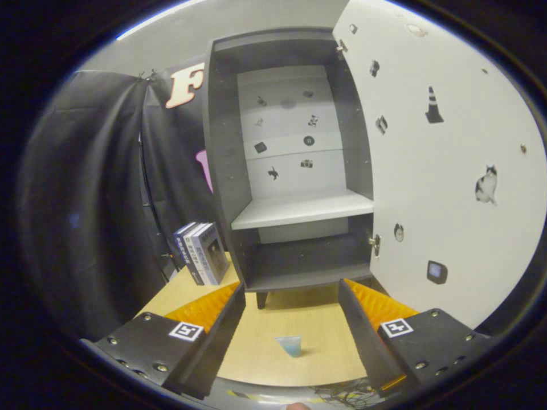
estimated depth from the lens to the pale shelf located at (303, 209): 0.459 m
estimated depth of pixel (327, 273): 0.460 m
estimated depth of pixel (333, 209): 0.417 m
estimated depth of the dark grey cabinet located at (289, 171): 0.654 m
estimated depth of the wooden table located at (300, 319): 0.435 m
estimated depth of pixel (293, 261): 0.557 m
